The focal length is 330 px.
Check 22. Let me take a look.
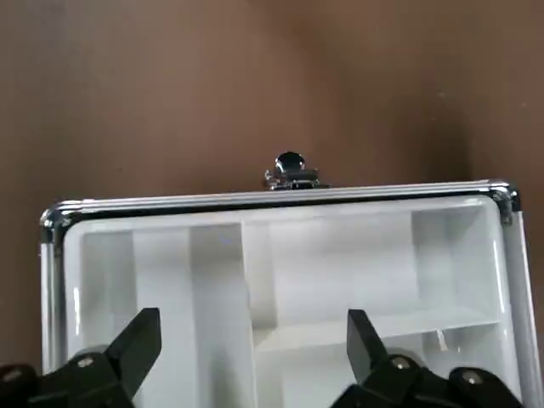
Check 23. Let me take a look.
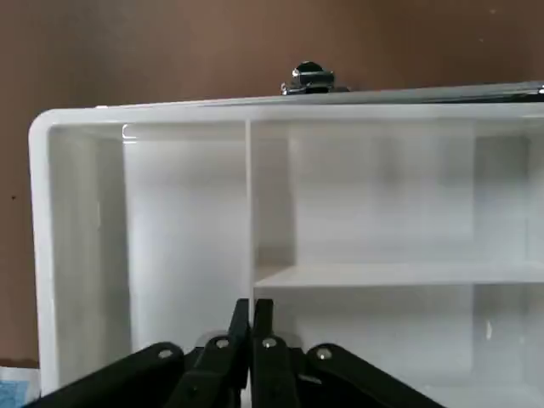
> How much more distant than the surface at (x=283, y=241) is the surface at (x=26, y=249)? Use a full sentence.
The front-to-back separation from the surface at (x=283, y=241) back to the surface at (x=26, y=249) is 4.4 inches.
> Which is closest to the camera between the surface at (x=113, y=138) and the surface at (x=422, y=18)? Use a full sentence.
Between the surface at (x=113, y=138) and the surface at (x=422, y=18), the one that comes first in depth is the surface at (x=113, y=138).
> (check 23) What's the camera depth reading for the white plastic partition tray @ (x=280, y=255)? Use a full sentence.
The white plastic partition tray @ (x=280, y=255) appears at a camera distance of 6.6 inches.
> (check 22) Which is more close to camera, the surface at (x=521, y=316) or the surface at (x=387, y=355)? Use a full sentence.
Between the surface at (x=521, y=316) and the surface at (x=387, y=355), the lens is nearest to the surface at (x=387, y=355).
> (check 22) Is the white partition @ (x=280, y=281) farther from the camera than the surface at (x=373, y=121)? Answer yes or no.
No
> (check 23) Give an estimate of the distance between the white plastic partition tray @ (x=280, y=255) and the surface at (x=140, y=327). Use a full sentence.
A string stretched from the white plastic partition tray @ (x=280, y=255) to the surface at (x=140, y=327) would measure 3.2 inches.
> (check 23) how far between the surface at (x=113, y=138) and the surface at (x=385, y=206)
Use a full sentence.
The surface at (x=113, y=138) and the surface at (x=385, y=206) are 5.5 inches apart.
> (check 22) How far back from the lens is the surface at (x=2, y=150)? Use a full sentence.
The camera is separated from the surface at (x=2, y=150) by 10.3 inches.
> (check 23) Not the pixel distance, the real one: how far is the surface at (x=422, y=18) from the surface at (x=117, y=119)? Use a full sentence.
Taking depth into account, the surface at (x=422, y=18) and the surface at (x=117, y=119) are 10.4 inches apart.
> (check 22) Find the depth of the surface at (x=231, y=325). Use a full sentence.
The camera sees the surface at (x=231, y=325) at a depth of 7.6 inches.
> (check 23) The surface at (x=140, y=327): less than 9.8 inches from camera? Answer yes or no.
Yes
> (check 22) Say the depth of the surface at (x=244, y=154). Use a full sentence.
The surface at (x=244, y=154) appears at a camera distance of 11.3 inches.
